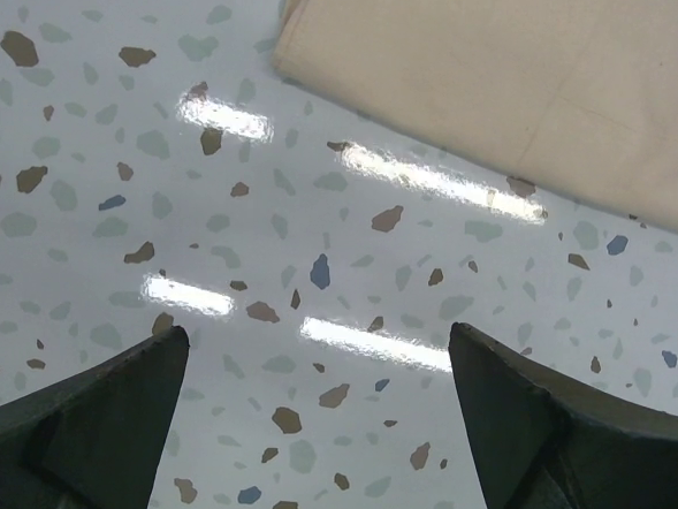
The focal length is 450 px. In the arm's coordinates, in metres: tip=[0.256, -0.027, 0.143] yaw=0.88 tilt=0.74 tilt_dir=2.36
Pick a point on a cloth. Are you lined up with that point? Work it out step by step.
Cloth: pixel (560, 82)
Going straight down, the gripper lands at: (308, 274)
Gap right in the picture ≈ 0.146 m
Gap up in the picture ≈ 0.115 m
Picture right, in the arm's axes = (cos(yaw), sin(yaw)) = (cos(0.88), sin(0.88)) = (0.637, 0.771)
Picture up, in the arm's axes = (-sin(yaw), cos(yaw)) = (-0.771, 0.637)
Move = gap right × picture right + gap up × picture up = 0.146 × (0.637, 0.771) + 0.115 × (-0.771, 0.637) = (0.004, 0.186) m
Target = tip + move = (0.256, -0.027) + (0.004, 0.186) = (0.260, 0.159) m
Length of the move = √(0.004² + 0.186²) = 0.186 m
Lined up (within 0.02 m)? 0.186 ≥ 0.02, so no
